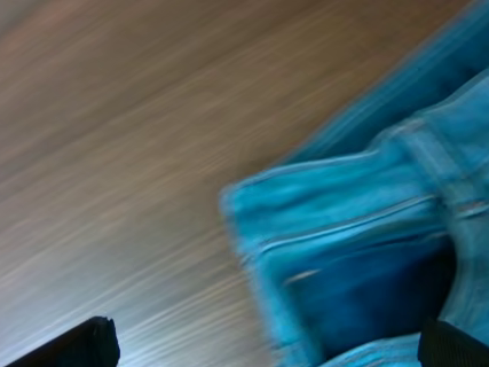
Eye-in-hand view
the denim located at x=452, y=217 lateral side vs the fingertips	right
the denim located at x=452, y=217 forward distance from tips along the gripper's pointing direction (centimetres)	6.6
